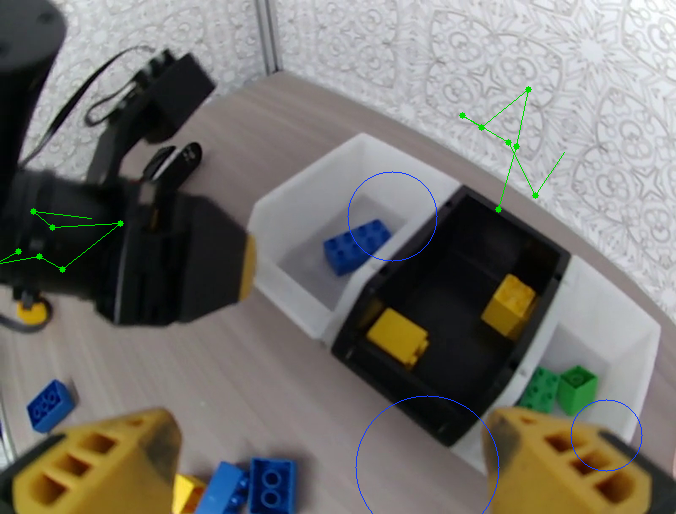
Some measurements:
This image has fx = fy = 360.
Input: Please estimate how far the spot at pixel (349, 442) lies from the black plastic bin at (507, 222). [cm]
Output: 22.4 centimetres
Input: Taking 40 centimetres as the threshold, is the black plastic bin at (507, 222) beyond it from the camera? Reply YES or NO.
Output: NO
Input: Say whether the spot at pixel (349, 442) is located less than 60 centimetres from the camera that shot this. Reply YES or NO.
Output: YES
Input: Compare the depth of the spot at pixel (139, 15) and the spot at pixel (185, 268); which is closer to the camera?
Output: the spot at pixel (185, 268)
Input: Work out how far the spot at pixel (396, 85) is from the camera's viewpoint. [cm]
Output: 49.9 centimetres
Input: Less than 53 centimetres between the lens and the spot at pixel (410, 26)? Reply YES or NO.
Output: YES
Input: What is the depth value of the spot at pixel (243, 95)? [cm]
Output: 59.3 centimetres
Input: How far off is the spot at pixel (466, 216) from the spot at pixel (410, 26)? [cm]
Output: 30.2 centimetres
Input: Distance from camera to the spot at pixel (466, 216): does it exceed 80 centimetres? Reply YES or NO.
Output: NO
